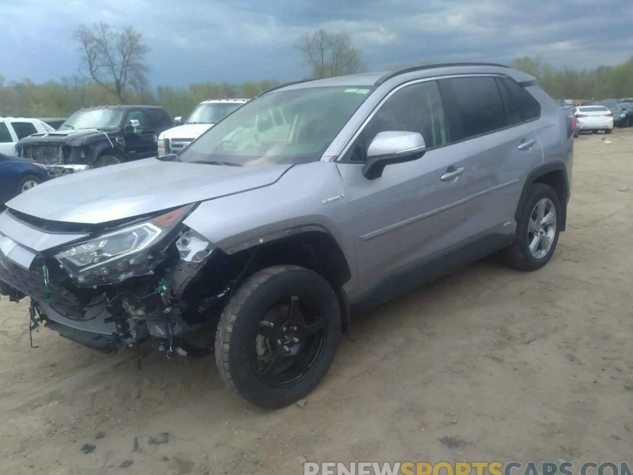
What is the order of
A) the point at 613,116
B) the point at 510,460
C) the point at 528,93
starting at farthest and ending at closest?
the point at 613,116 > the point at 528,93 > the point at 510,460

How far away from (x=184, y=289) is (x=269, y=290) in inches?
17.6

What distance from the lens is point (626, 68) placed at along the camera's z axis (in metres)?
68.1

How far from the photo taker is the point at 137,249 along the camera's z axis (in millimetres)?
2540

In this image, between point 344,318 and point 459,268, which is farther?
point 459,268

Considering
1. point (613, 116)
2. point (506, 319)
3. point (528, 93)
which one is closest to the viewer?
point (506, 319)

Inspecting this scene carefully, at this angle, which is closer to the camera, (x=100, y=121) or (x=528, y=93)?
(x=528, y=93)

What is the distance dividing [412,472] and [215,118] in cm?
1100

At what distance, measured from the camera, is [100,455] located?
2790 millimetres

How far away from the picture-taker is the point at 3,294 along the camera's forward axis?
3.30 metres

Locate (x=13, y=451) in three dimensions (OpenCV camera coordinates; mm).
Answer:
(-1620, 1145, 2844)

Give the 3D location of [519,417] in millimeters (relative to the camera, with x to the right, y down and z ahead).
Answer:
(1116, 991, 2939)

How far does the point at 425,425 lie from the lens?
291cm

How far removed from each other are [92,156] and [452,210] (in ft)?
30.3

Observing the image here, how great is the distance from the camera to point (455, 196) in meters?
3.92

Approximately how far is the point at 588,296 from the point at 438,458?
260 centimetres

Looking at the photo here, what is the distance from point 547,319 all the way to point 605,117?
25959 millimetres

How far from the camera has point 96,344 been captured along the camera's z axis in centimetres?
286

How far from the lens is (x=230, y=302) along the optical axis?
2.80 meters

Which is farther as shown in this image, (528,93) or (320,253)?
(528,93)

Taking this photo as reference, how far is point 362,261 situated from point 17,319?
307 cm

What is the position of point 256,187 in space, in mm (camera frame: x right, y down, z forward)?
(-331, -275, 2944)

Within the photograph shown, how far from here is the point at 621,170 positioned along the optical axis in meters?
11.8
